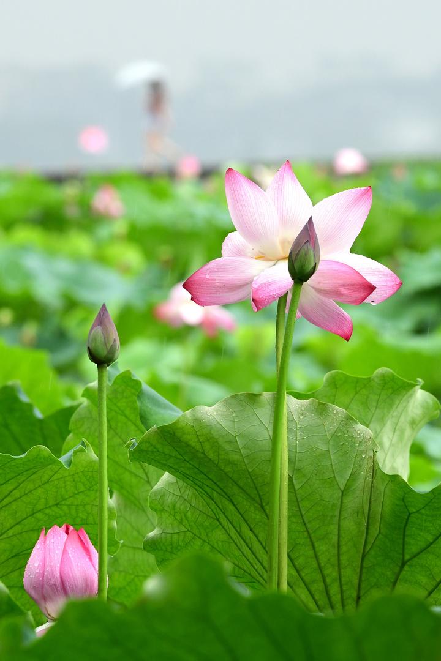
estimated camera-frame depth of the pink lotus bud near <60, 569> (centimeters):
153.3
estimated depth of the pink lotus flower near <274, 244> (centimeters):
162.6
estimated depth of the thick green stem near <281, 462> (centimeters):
154.4
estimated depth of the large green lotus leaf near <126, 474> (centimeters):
188.3
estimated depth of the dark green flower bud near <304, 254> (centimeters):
149.8
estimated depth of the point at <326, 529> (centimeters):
165.8
